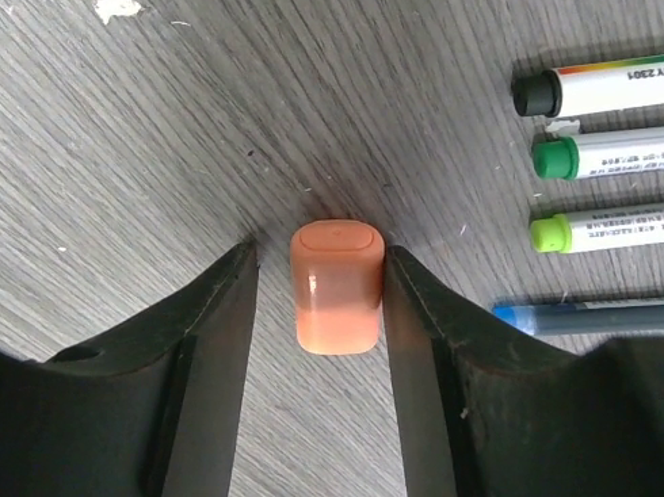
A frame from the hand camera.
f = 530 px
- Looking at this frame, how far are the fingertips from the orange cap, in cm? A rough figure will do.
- around 2 cm
